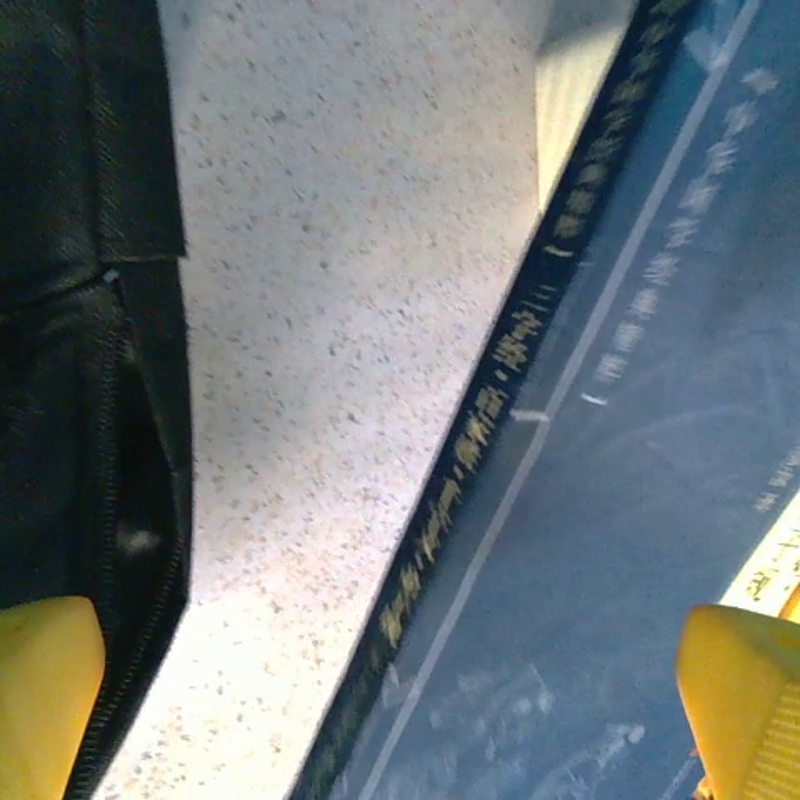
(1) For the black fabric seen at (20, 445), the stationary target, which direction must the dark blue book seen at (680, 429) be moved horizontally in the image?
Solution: left
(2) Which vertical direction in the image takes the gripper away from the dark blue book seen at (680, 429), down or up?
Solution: down
